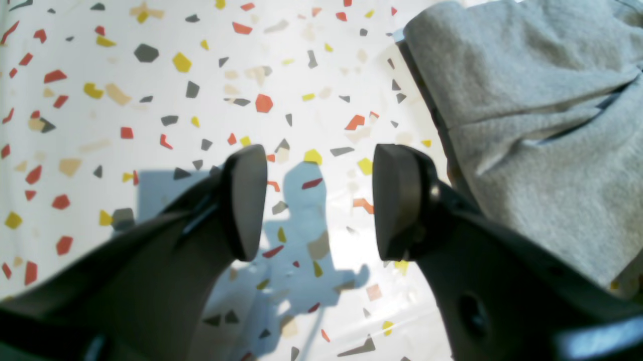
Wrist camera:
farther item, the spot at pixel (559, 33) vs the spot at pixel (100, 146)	spot at pixel (559, 33)
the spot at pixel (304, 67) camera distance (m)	0.197
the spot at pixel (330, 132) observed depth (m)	0.189
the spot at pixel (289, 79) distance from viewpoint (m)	0.193
